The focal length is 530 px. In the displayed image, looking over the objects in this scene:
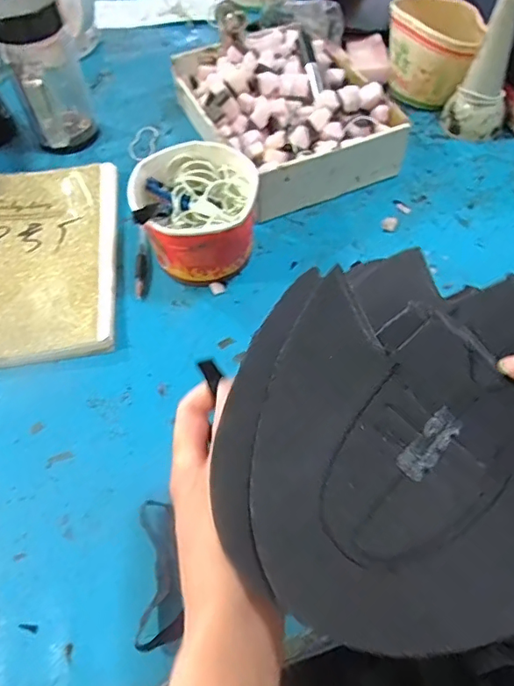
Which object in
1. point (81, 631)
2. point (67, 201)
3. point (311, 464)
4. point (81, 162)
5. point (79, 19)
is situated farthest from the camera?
point (79, 19)

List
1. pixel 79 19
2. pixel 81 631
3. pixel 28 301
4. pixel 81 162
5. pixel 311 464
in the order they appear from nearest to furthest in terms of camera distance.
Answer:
pixel 311 464 → pixel 81 631 → pixel 28 301 → pixel 81 162 → pixel 79 19

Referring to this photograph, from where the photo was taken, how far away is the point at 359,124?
0.569 meters

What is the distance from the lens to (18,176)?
1.948 ft

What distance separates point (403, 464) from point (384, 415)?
0.089 feet

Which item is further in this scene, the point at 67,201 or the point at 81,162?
the point at 81,162

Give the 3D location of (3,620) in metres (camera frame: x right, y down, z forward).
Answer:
(-0.172, 0.189, 0.358)

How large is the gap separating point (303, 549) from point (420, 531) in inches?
2.28

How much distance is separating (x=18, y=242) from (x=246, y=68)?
1.080 ft

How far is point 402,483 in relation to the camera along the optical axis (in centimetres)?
26.3

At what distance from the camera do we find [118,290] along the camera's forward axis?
1.675 feet

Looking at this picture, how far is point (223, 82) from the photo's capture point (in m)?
0.579

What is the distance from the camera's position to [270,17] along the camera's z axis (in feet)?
2.192

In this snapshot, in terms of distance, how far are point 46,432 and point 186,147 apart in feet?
0.963

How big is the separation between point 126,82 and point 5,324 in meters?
0.423

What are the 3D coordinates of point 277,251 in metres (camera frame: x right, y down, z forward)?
(0.021, -0.093, 0.537)

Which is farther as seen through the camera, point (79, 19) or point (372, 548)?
point (79, 19)

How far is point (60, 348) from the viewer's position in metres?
0.471

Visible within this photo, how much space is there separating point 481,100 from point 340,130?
0.169 m

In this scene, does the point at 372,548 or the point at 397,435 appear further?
the point at 397,435

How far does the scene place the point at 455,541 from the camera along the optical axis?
25.1cm

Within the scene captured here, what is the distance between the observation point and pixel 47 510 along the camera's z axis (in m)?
0.400

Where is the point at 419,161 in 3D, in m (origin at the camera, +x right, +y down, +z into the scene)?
(0.187, -0.209, 0.606)
